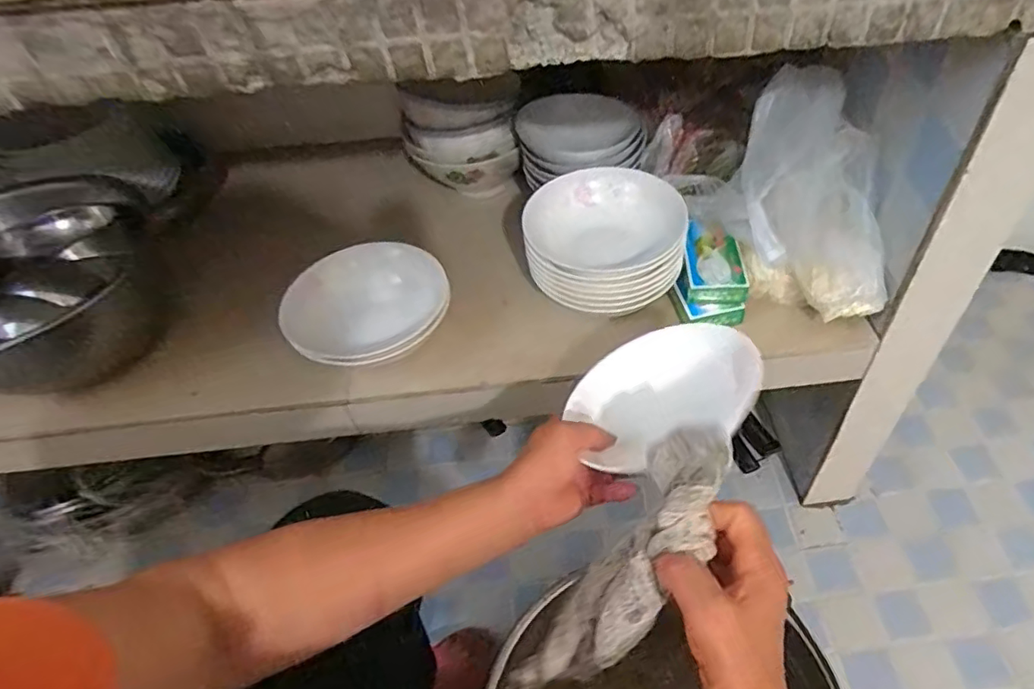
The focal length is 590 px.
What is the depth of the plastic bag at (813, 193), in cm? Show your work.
Edges: (795, 65), (823, 320)
Actual size ≈ 27.3 cm
Apparent size = √((823 − 795)² + (320 − 65)²) = 257 px
Depth = focal length × actual size ÷ apparent size = 590 × 27.3 ÷ 257 = 62.7 cm
